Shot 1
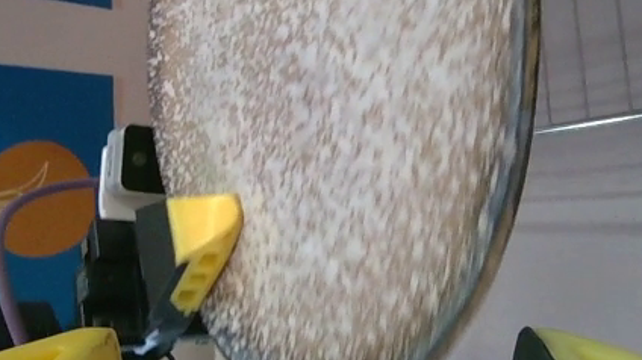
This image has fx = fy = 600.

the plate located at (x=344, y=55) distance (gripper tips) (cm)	12.8
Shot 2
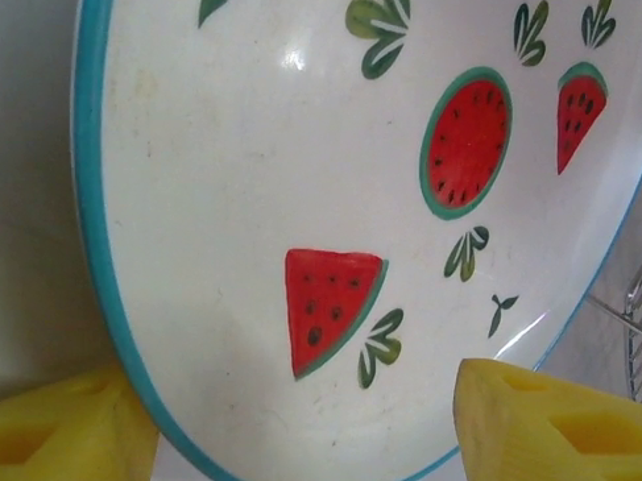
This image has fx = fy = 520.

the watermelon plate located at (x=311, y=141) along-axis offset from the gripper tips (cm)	2.7
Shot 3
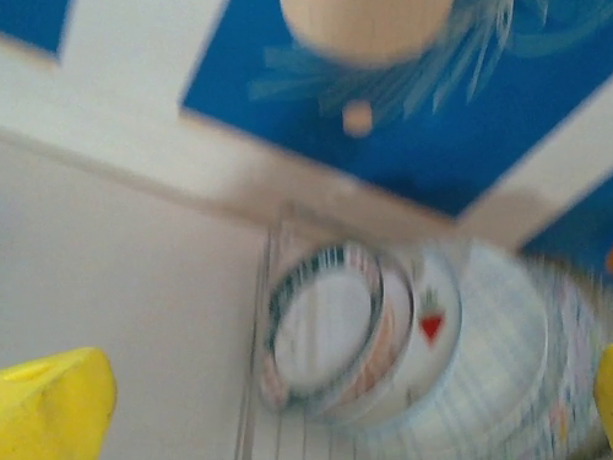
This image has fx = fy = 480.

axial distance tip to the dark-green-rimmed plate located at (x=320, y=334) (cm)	30.8
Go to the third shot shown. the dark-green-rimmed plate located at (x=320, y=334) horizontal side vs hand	left
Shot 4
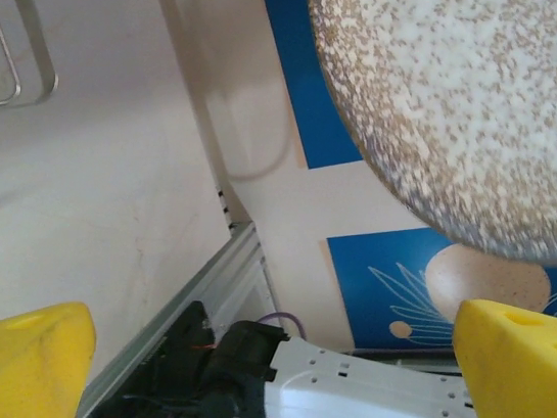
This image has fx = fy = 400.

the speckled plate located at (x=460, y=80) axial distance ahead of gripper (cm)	11.6
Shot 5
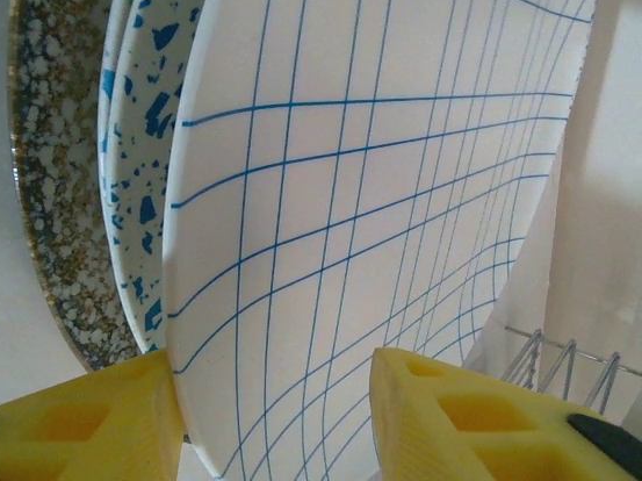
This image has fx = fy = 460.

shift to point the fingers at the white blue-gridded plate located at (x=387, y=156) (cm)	3.6 right, 2.1 up
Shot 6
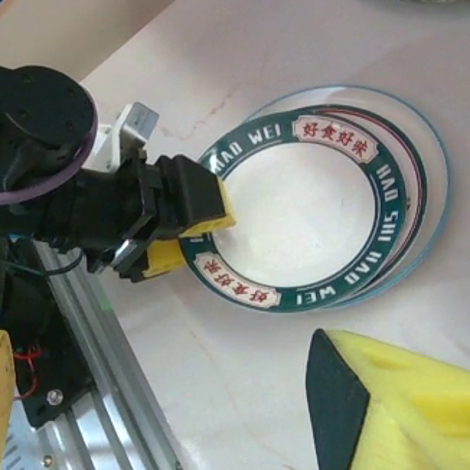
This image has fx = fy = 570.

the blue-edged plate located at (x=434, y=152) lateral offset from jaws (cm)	21.1 right
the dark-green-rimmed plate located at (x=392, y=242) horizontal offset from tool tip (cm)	16.6 right
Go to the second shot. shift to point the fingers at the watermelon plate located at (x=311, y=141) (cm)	0.1 right, 3.7 up
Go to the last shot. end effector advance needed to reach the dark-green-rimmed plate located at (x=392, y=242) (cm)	26.5
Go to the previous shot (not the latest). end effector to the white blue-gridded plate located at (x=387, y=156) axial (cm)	7.2
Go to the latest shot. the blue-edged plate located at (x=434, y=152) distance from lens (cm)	43.3
